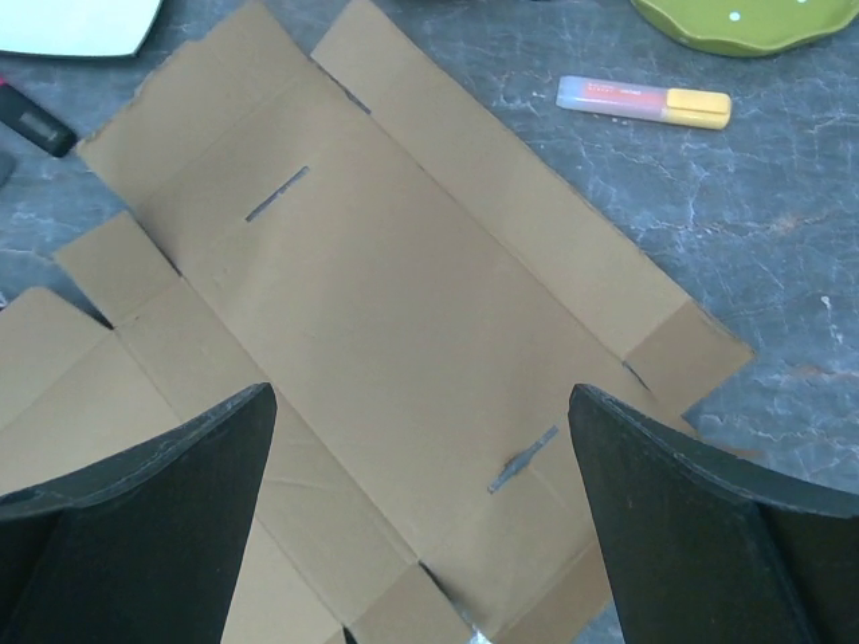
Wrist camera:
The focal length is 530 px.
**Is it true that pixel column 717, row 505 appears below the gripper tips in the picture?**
Yep.

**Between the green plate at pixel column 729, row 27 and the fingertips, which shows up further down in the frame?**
The fingertips.

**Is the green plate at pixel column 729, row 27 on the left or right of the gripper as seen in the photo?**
Right.

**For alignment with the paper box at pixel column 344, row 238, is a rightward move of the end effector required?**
Nope.

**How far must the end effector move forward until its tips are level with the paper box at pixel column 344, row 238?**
207 mm.

